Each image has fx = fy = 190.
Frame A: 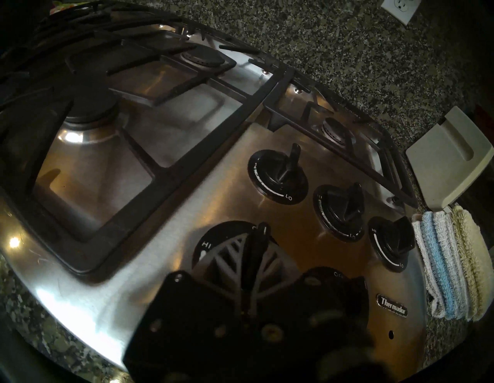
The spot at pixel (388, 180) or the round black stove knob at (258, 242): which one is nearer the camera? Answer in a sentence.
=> I'd say the round black stove knob at (258, 242).
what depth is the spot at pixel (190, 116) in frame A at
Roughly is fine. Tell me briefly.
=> About 9 in from the camera.
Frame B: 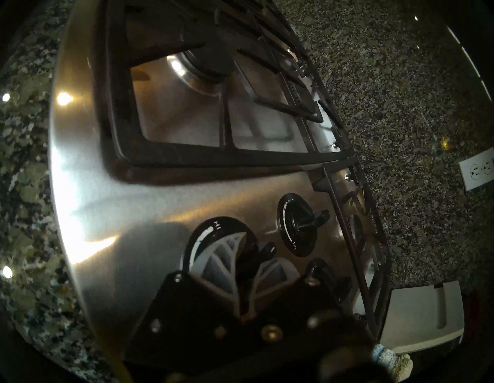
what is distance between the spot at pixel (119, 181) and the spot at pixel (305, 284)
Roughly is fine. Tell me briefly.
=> Roughly 4 in in a straight line.
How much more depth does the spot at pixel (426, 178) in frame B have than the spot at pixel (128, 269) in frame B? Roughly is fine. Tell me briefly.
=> 11 in behind.
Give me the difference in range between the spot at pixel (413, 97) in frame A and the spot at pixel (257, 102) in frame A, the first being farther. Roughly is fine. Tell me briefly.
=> 5 in more distance.
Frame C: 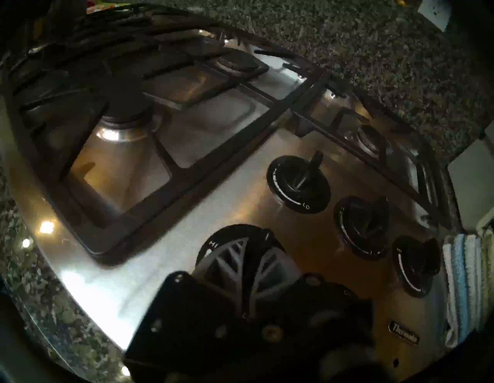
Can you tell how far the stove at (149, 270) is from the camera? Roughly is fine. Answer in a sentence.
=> The camera is 4 in from the stove at (149, 270).
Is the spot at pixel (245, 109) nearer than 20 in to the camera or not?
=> yes
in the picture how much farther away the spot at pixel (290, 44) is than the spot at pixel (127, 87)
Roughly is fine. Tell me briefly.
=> Estimated 9 in.
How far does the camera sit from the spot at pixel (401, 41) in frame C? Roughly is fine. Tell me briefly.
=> Around 11 in.
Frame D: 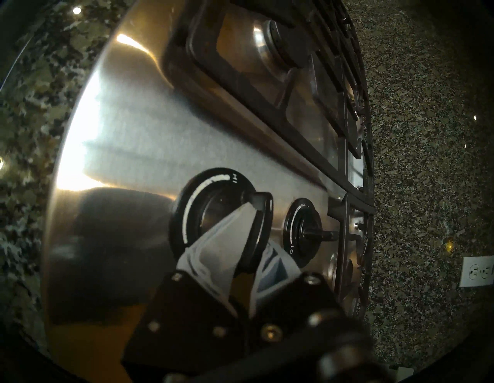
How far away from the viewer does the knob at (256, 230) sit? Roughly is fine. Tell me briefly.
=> Looks like 4 in.
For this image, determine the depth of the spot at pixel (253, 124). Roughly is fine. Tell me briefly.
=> Somewhere near 5 in.
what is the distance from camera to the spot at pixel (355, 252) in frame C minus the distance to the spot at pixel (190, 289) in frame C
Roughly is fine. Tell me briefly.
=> by 3 in
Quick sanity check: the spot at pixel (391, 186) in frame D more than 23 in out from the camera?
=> no
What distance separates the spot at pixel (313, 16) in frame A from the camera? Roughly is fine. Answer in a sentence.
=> Its depth is about 13 in.
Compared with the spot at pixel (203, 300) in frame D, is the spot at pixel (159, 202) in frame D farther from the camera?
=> yes
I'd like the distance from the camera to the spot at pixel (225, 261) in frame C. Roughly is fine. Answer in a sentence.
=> That's 4 in.
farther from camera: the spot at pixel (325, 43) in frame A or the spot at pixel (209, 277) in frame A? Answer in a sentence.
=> I think the spot at pixel (325, 43) in frame A.
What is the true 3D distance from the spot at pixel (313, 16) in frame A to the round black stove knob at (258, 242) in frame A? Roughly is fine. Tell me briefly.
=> Just about 19 in.
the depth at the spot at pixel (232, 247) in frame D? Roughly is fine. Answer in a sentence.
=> I'd say 4 in.
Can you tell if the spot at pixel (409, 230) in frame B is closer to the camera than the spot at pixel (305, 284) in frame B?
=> no
